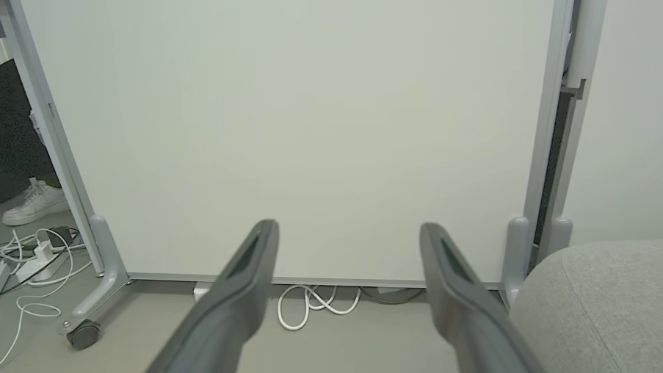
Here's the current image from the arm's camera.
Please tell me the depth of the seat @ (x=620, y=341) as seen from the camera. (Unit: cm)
27.4
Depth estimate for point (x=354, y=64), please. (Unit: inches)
25.4
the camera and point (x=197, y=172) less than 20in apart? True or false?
False.
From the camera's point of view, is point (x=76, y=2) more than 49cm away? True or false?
True.
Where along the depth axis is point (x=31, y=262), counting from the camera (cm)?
113.0
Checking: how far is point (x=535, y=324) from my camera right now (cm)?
37.7
